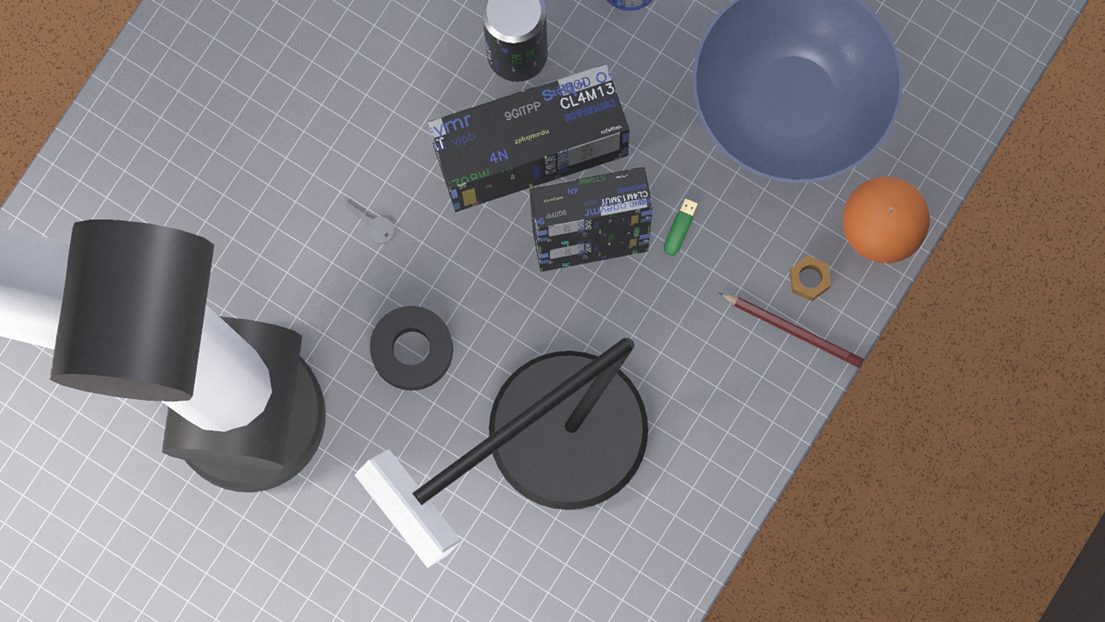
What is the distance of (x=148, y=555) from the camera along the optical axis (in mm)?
2504

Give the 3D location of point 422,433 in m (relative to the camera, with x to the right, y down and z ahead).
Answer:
(-0.110, 0.104, 2.520)

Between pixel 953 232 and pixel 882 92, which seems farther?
pixel 953 232

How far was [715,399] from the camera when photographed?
2523 mm

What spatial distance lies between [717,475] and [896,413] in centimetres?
96.6

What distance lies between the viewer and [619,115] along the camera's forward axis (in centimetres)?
247.3

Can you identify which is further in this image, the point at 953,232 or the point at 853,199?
the point at 953,232

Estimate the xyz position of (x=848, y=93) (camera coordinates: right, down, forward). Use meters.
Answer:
(0.255, -0.188, 2.564)

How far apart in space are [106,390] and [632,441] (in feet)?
1.884

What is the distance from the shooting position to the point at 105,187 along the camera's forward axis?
2562mm

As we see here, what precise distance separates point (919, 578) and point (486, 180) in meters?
1.124

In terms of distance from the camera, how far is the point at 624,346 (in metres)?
2.306

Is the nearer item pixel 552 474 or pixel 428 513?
pixel 428 513

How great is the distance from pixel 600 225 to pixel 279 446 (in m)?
0.314

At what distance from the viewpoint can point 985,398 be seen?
3.443 metres

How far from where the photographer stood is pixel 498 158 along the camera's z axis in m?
2.467

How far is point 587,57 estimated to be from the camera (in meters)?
2.579
